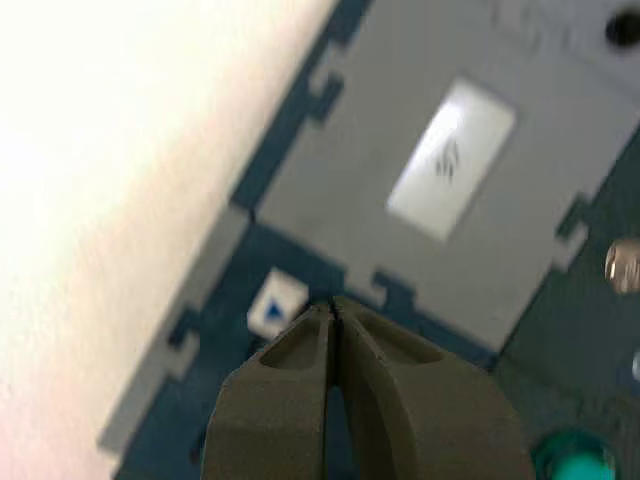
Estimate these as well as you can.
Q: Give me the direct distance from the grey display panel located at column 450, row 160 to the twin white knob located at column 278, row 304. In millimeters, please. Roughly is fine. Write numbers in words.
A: seventy-five millimetres
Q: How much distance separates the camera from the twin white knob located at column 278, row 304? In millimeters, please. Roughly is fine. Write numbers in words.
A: one hundred forty-six millimetres
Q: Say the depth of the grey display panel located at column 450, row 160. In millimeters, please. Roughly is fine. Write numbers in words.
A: one hundred forty-seven millimetres
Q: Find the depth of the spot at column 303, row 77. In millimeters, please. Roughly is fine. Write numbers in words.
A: one hundred forty millimetres
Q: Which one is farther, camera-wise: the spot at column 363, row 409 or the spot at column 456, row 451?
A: the spot at column 363, row 409
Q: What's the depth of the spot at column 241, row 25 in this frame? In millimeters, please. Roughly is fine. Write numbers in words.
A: one hundred forty millimetres
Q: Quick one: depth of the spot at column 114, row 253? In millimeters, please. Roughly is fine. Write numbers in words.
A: one hundred forty-four millimetres
